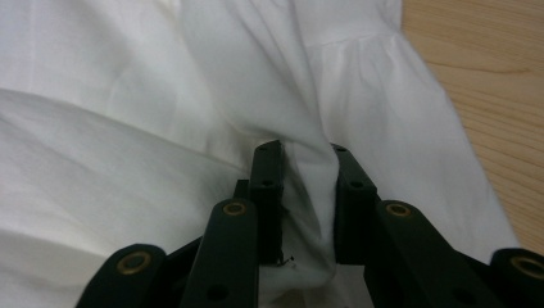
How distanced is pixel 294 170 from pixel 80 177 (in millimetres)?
81

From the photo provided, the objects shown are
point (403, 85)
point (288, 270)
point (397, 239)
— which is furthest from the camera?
point (403, 85)

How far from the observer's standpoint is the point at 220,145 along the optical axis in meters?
0.11

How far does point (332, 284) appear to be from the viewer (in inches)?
3.34

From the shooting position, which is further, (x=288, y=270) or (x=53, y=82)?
(x=53, y=82)

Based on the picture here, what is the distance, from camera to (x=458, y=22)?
146 millimetres

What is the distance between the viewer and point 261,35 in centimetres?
13.2

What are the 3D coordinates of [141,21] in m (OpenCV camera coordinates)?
(-0.072, -0.074, 0.154)

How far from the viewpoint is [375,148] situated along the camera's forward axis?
105 millimetres

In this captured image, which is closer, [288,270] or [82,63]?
[288,270]

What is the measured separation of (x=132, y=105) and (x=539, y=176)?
179 mm

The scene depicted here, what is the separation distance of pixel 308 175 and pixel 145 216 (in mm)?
59

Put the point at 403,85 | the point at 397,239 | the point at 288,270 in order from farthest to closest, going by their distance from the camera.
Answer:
the point at 403,85 > the point at 288,270 > the point at 397,239

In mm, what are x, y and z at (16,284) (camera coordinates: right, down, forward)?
(-85, 44, 93)

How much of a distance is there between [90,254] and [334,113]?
0.10m

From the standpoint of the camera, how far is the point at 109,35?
5.91 inches

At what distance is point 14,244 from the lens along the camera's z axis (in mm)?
97

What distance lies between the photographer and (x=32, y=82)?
0.14 meters

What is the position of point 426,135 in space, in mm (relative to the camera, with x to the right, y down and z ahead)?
(58, -7, 104)

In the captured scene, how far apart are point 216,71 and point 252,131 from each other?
0.119 ft

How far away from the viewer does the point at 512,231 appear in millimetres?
94

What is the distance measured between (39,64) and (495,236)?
0.687 feet
